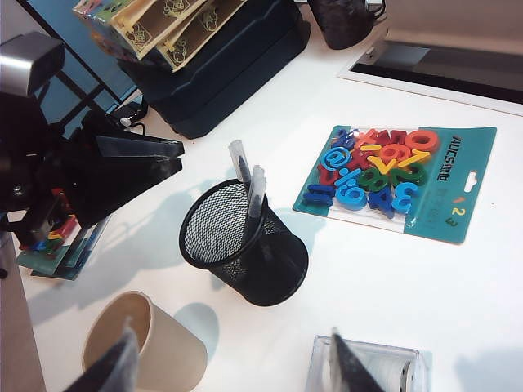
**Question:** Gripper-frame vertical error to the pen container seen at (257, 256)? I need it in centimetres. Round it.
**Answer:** down by 12

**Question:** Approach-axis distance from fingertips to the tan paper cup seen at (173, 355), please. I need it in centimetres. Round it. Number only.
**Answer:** 13

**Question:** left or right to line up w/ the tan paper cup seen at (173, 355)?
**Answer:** left

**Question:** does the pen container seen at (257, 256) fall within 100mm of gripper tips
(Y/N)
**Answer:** N

